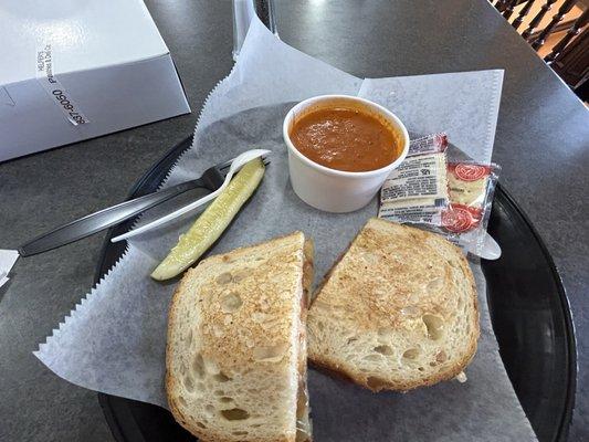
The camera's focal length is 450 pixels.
Query: Quick one: the tomato soup near <345, 139> or the pickle spear, which is bigger?
(A) the tomato soup
(B) the pickle spear
Result: B
Query: Which is the closer of the two, the sandwich half near <396, 309> or the tomato soup near <345, 139>?
(A) the tomato soup
(B) the sandwich half
Result: B
Query: How wide do my fingers need to spread to hold the sandwich half near <396, 309>?
(A) 5.1 cm
(B) 10.1 cm
Result: B
Query: How far back from the lens is the white plastic utensil near <200, 201>?
(A) 32.5 cm
(B) 7.2 cm
(C) 15.3 cm
(D) 69.1 cm
Result: A
Query: How long is the white plastic utensil near <200, 201>, as best you can tell?
(A) 23.1 cm
(B) 13.9 cm
Result: B
